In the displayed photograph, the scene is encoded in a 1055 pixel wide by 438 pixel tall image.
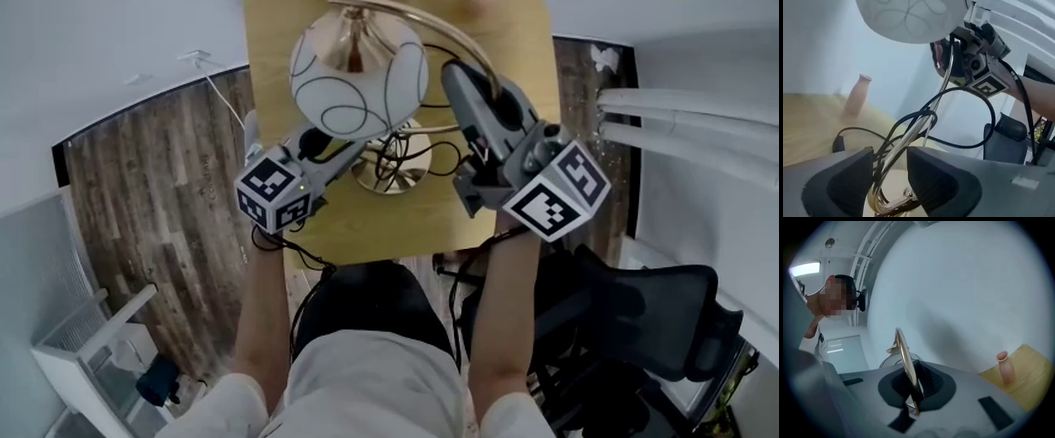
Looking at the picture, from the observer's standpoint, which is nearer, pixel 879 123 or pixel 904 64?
pixel 879 123

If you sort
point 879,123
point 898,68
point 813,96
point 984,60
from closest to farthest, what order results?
point 984,60 < point 813,96 < point 879,123 < point 898,68

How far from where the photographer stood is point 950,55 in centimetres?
20.5

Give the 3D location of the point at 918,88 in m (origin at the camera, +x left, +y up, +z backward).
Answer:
(0.005, 0.224, -1.404)

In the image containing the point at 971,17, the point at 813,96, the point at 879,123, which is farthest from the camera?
the point at 971,17

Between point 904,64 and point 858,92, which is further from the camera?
point 904,64

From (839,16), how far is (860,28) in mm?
109

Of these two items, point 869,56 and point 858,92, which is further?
point 869,56

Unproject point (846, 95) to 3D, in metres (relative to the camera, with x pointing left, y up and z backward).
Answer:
(0.298, 0.044, -0.450)

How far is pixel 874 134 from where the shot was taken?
360mm

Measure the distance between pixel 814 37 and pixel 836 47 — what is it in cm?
9.0

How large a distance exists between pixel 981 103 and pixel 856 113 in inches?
50.67

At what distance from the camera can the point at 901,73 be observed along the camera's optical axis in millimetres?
968

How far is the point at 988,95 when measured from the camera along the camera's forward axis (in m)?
0.245

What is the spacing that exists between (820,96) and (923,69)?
118.3 cm

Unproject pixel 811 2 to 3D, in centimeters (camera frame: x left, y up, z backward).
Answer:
(24.7, 25.3, -14.8)

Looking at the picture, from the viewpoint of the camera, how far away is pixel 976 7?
107.8cm

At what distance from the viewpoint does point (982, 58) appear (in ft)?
0.665

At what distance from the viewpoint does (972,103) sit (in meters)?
1.330

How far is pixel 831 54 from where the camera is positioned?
0.987 feet

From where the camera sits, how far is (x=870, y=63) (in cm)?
52.7

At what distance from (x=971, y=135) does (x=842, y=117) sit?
1356 mm

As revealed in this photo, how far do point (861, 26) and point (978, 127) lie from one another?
142.5 centimetres
